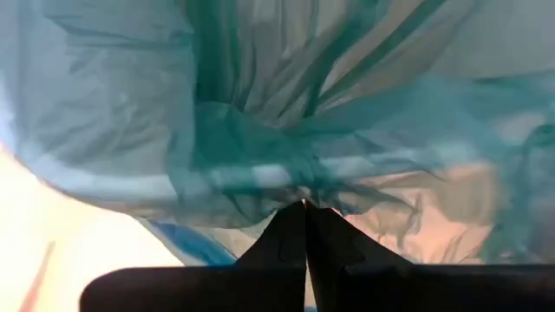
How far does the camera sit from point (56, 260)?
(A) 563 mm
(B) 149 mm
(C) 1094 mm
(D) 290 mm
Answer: (D) 290 mm
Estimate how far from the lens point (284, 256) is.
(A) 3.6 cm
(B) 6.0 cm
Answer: (B) 6.0 cm
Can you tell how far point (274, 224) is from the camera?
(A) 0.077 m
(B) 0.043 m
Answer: (A) 0.077 m
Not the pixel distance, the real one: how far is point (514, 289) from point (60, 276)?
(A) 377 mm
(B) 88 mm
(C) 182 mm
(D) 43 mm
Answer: (A) 377 mm
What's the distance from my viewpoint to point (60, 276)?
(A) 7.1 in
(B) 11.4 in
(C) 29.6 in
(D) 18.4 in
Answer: (B) 11.4 in
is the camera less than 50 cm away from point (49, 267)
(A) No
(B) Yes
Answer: (B) Yes
